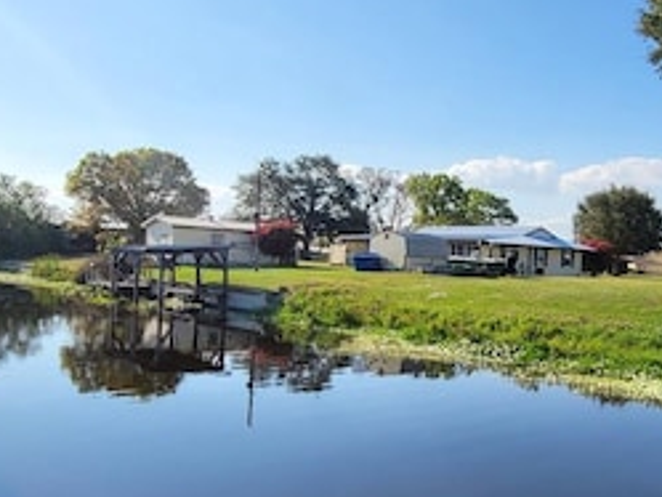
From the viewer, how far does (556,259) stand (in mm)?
48403

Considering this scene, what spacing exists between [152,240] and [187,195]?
22110 mm

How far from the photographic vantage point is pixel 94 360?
66.6ft

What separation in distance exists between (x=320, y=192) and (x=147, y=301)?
129 feet

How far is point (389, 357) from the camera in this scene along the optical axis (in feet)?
66.0

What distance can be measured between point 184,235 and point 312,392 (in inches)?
1586

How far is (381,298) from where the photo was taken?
90.2ft

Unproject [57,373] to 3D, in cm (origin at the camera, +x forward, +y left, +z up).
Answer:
(1797, 610, -286)

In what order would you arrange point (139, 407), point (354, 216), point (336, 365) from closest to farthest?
1. point (139, 407)
2. point (336, 365)
3. point (354, 216)

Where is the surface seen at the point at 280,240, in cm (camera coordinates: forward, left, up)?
(5281, 322, 41)

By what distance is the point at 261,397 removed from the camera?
1507 centimetres

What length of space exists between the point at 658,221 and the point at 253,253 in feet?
105

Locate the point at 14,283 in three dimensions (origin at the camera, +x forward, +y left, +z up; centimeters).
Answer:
(4769, 1855, -218)

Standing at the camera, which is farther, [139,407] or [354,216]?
[354,216]

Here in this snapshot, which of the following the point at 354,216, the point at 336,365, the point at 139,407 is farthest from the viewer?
the point at 354,216

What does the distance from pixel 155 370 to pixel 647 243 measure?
165 ft

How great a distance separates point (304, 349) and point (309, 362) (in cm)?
261

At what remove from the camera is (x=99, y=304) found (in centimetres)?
3721

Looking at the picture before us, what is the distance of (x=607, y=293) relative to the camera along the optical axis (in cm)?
2563

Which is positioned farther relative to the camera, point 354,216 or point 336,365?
point 354,216

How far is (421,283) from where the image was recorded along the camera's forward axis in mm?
33568

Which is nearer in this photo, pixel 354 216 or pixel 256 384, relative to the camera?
pixel 256 384

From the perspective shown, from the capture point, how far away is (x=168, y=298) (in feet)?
120
